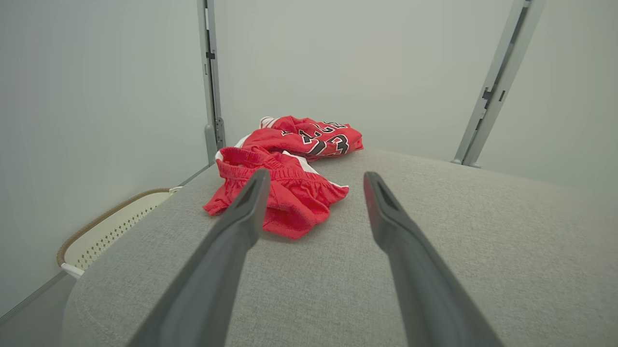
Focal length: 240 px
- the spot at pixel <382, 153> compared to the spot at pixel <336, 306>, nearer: spot at pixel <336, 306>
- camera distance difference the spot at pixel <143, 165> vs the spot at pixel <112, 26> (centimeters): 15.5
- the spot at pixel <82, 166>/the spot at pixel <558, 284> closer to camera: spot at pixel <558, 284>
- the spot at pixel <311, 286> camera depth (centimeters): 23.6
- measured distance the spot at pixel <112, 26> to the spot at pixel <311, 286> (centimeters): 68.9
